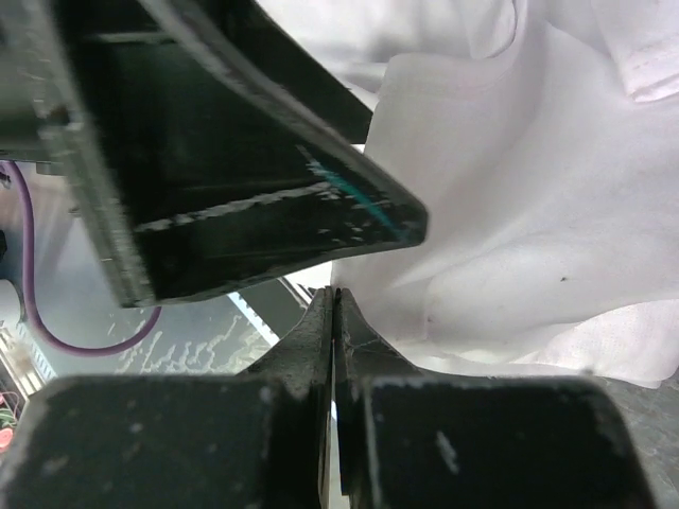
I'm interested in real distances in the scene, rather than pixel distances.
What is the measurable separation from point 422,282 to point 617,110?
12.4cm

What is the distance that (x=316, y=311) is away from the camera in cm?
11.8

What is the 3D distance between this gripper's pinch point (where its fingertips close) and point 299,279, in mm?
177

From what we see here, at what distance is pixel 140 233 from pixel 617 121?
0.703ft

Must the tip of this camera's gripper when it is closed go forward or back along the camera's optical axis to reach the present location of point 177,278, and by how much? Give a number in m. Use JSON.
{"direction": "back", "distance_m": 0.042}

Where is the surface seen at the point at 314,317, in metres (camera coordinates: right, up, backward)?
(-0.007, -0.017, -0.113)

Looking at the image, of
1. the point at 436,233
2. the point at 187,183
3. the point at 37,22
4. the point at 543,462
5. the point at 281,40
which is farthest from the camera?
the point at 436,233

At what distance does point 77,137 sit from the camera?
7.8 centimetres

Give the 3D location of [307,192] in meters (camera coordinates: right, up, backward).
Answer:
(-0.008, 0.017, -0.109)

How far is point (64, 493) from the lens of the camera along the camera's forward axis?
1.15 inches

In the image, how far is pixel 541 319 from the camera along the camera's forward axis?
0.209 metres

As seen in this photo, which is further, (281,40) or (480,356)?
(480,356)

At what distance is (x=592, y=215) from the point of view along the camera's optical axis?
197 millimetres

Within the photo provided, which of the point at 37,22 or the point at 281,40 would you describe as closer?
the point at 37,22

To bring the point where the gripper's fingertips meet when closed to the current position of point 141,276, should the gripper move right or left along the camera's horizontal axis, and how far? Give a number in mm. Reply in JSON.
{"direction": "left", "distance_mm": 45}

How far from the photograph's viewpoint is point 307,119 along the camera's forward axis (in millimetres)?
99

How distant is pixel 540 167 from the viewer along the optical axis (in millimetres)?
204

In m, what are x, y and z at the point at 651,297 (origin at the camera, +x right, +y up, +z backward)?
(0.148, -0.020, -0.194)

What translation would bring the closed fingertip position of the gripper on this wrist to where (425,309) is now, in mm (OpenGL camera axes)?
(44, -9, -54)

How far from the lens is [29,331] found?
0.599 m

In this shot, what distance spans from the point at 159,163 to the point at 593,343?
21.7cm

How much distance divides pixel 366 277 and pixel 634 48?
0.534 ft

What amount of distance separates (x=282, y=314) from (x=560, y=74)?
260 millimetres

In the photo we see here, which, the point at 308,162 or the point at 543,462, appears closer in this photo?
the point at 543,462

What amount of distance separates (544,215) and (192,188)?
6.73 inches

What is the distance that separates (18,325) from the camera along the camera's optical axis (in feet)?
2.012

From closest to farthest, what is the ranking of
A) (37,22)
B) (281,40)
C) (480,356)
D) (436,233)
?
1. (37,22)
2. (281,40)
3. (436,233)
4. (480,356)
